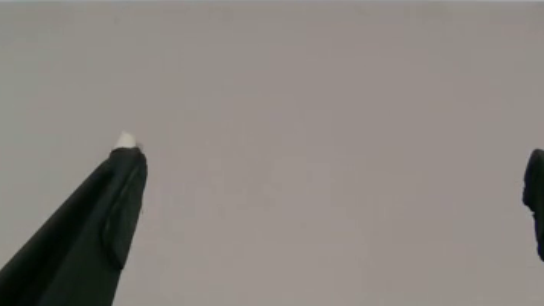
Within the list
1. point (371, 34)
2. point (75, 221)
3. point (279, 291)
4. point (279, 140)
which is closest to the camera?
point (75, 221)

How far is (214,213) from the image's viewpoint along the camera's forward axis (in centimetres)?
37.1

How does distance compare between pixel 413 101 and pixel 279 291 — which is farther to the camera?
pixel 413 101

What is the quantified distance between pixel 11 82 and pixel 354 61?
0.37 meters

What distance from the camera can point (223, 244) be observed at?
349 mm

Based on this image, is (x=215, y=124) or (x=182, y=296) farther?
(x=215, y=124)

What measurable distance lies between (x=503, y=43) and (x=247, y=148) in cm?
36.3

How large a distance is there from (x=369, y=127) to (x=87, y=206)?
0.38 meters

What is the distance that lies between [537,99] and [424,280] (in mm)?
276

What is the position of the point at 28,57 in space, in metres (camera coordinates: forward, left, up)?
(0.591, 0.278, 0.109)

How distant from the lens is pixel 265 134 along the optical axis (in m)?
0.45

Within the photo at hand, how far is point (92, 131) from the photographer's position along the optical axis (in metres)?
0.46

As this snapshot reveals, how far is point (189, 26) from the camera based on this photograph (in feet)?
2.14

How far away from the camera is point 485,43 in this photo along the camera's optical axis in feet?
1.92

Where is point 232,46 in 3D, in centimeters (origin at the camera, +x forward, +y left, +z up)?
(59.7, 4.5, 12.5)

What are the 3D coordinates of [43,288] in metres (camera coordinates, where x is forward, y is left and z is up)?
(0.085, 0.038, -0.023)

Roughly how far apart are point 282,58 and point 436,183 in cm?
25.3

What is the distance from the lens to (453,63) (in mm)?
549

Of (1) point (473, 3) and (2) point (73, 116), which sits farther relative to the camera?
(1) point (473, 3)

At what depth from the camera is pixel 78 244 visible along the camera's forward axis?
0.09 m

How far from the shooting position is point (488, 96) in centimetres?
49.2

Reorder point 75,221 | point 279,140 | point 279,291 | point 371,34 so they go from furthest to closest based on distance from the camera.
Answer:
1. point 371,34
2. point 279,140
3. point 279,291
4. point 75,221

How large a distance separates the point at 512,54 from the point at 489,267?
1.109ft
